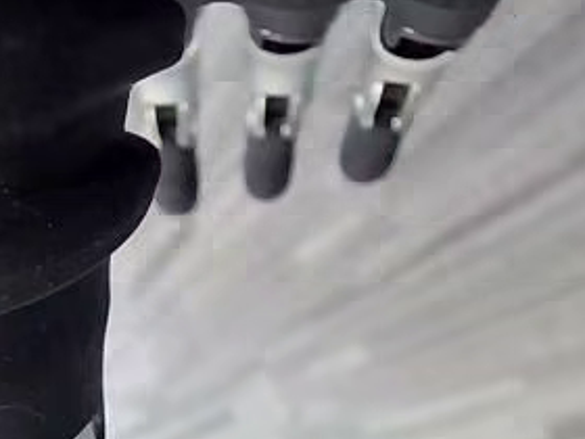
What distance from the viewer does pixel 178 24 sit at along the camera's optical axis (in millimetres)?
59

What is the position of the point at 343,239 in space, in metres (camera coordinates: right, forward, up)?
(0.066, 0.883, -0.028)

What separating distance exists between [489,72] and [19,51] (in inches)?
25.64

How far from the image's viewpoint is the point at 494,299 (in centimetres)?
73.3

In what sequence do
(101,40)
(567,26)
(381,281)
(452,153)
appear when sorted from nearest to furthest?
(101,40)
(567,26)
(452,153)
(381,281)

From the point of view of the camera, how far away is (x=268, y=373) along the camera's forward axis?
1155 millimetres

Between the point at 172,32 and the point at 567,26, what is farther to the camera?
the point at 567,26

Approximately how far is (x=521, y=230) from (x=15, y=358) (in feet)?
2.22

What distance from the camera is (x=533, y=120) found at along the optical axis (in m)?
0.64

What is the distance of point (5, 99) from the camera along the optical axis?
47 mm

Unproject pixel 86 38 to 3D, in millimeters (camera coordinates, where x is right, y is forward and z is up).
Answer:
(-16, 50, 14)

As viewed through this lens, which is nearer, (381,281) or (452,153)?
(452,153)

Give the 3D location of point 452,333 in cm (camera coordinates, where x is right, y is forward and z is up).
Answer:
(19.2, 79.2, -14.1)

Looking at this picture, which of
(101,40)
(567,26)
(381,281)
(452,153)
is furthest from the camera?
(381,281)

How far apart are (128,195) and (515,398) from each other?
0.78 m

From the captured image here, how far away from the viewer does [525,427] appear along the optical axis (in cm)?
75.5

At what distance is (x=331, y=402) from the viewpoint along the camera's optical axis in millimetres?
1032

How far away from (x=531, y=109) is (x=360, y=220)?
0.903 ft

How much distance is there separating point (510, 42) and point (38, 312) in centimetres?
63.7

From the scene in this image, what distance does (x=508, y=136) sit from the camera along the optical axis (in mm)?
659

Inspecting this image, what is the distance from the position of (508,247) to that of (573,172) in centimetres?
11.0

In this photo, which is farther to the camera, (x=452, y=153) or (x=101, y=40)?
(x=452, y=153)

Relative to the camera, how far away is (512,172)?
2.190ft
